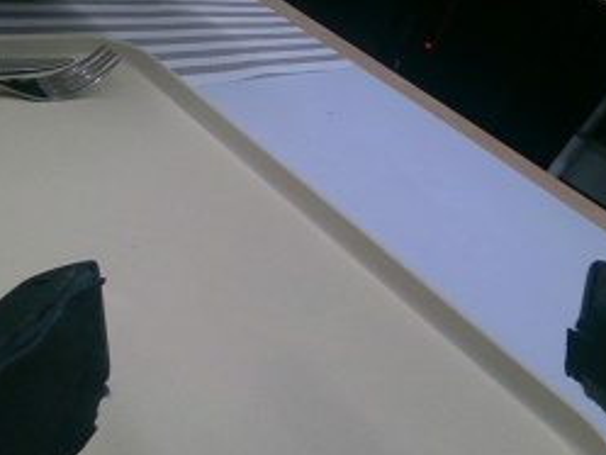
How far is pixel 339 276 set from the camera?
0.257 meters

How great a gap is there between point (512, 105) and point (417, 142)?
144.5 cm

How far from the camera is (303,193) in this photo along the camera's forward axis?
28.8 centimetres

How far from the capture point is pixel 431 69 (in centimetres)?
190.3

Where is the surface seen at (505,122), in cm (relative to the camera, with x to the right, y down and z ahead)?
(65.5, -33.9, 173.8)

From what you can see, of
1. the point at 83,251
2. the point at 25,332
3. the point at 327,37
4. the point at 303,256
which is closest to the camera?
the point at 25,332

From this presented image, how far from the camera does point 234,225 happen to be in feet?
0.855

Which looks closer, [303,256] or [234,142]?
[303,256]

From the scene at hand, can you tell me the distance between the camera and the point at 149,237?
0.234 meters

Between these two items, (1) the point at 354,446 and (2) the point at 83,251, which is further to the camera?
(2) the point at 83,251

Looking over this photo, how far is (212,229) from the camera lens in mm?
252

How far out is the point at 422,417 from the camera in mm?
208

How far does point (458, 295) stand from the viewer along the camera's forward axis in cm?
28.3

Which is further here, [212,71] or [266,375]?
[212,71]

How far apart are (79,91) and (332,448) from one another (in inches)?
9.50

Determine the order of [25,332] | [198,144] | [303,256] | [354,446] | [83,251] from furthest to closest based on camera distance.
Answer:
1. [198,144]
2. [303,256]
3. [83,251]
4. [354,446]
5. [25,332]

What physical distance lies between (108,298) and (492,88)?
1750 mm

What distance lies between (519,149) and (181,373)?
175.1cm

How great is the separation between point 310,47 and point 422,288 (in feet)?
1.066

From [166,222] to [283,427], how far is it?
110 millimetres

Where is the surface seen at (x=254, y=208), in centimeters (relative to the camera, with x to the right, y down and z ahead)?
(-2.5, -1.0, 27.6)

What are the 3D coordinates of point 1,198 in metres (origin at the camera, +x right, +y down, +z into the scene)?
(-0.127, -0.012, 0.221)

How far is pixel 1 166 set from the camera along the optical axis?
236 mm
